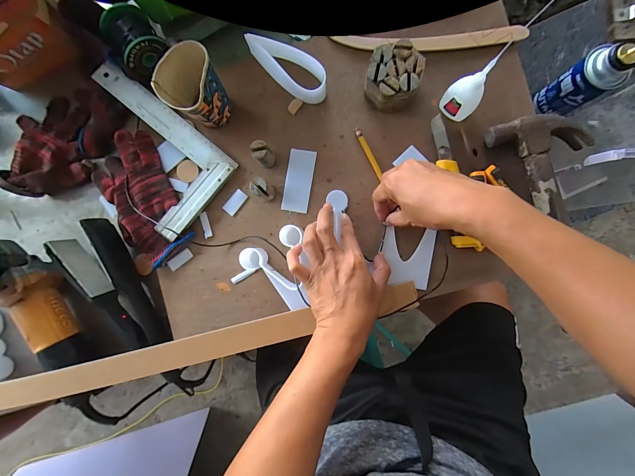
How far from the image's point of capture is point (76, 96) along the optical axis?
1.536 feet

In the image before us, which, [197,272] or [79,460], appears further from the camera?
[79,460]

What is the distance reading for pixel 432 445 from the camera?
1.152 feet

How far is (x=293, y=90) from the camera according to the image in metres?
0.411

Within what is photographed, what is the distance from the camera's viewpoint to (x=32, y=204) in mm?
478

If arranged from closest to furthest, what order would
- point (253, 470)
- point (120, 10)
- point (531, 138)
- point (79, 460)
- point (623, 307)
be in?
point (623, 307), point (253, 470), point (531, 138), point (120, 10), point (79, 460)

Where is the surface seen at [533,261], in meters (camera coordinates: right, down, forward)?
(0.190, 0.021, 0.252)

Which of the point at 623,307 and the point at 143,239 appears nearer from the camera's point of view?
the point at 623,307

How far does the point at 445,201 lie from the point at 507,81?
0.259 metres

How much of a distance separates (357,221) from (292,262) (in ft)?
0.410

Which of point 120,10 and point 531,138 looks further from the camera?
point 120,10

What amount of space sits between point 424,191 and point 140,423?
1469 mm

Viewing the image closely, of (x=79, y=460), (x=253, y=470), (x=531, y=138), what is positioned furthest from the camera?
(x=79, y=460)

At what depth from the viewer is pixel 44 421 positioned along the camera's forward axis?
118.3cm

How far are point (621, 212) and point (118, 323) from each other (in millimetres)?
1633

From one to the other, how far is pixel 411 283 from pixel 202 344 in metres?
0.313

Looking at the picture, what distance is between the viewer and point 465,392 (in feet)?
1.384

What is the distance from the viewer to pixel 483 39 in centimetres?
40.4

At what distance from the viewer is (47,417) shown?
1183 mm

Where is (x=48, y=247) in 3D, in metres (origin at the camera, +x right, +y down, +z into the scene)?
(-0.382, 0.013, 0.408)

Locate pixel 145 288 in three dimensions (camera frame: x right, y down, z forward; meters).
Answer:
(-0.274, 0.080, 0.456)

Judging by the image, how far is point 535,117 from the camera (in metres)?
0.378

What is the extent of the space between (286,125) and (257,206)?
0.131 metres
